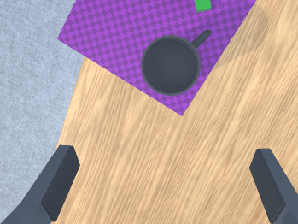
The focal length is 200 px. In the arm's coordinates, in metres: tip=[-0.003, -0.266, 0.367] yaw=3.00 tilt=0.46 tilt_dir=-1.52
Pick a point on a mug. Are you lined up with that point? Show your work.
Mug: pixel (172, 63)
Spot straight below the gripper: (180, 91)
Gap right in the image ~ -0.015 m
Gap up in the image ~ 0.050 m
Image right, in the arm's axes = (cos(yaw), sin(yaw)) = (cos(3.00), sin(3.00)) = (-0.990, 0.141)
Image up, in the arm's axes = (-sin(yaw), cos(yaw)) = (-0.141, -0.990)
Move = gap right * image right + gap up * image up = -0.015 * (-0.990, 0.141) + 0.050 * (-0.141, -0.990) = (0.008, -0.052) m
Target = tip + move = (-0.003, -0.266) + (0.008, -0.052) = (0.005, -0.318) m
Length of the move = sqrt(0.008**2 + (-0.052)**2) = 0.053 m
Lined up (within 0.02 m)? 0.053 >= 0.02, so no
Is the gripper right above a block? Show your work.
Block: pixel (202, 2)
Spot straight below the gripper: (180, 91)
Gap right in the image ~ 0.033 m
Gap up in the image ~ 0.154 m
Image right, in the arm's axes = (cos(yaw), sin(yaw)) = (cos(3.00), sin(3.00)) = (-0.990, 0.141)
Image up, in the arm's axes = (-sin(yaw), cos(yaw)) = (-0.141, -0.990)
Move = gap right * image right + gap up * image up = 0.033 * (-0.990, 0.141) + 0.154 * (-0.141, -0.990) = (-0.054, -0.148) m
Target = tip + move = (-0.003, -0.266) + (-0.054, -0.148) = (-0.057, -0.414) m
Length of the move = sqrt((-0.054)**2 + (-0.148)**2) = 0.158 m
Lined up (within 0.02 m)? 0.158 >= 0.02, so no
